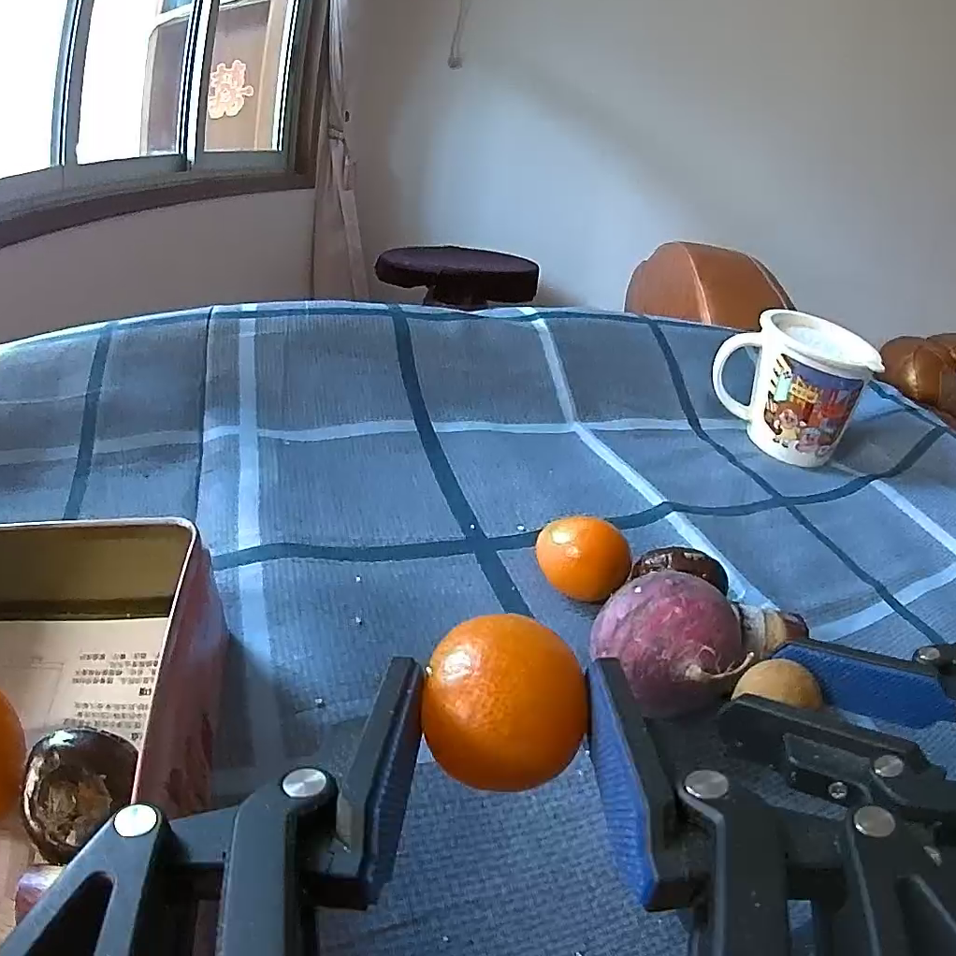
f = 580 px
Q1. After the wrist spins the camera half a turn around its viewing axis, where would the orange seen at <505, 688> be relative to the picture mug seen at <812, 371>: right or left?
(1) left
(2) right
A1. 2

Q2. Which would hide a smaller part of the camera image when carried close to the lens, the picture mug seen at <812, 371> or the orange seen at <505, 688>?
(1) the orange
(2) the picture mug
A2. 1

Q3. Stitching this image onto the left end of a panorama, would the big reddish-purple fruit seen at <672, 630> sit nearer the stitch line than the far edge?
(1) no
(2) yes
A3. 2

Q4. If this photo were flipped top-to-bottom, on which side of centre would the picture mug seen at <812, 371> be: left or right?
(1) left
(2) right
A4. 2

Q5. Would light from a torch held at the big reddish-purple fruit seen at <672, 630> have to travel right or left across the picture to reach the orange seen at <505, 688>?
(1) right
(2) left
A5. 2

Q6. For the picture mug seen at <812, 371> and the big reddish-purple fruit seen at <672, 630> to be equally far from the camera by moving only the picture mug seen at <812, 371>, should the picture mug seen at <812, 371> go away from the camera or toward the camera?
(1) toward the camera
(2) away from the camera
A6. 1

